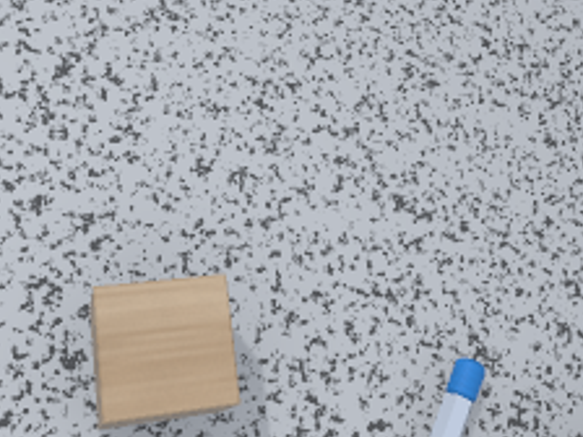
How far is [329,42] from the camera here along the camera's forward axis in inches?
10.28

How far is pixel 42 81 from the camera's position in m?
0.24

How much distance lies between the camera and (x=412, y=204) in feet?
0.83

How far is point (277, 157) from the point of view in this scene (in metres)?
0.25

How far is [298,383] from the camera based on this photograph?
0.770 ft

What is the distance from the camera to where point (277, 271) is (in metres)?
0.24

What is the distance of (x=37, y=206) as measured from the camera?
23.2 centimetres
